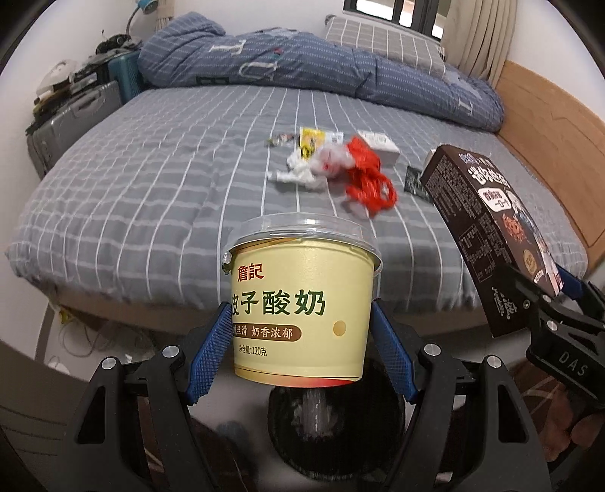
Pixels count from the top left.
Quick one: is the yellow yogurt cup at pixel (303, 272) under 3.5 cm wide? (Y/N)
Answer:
N
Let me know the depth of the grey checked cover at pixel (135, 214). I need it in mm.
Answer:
That's 266 mm.
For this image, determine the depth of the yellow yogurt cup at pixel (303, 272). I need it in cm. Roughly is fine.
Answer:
It's 9 cm away.
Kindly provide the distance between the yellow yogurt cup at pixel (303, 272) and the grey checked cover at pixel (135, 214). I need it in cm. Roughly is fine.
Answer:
About 30 cm, straight-line.
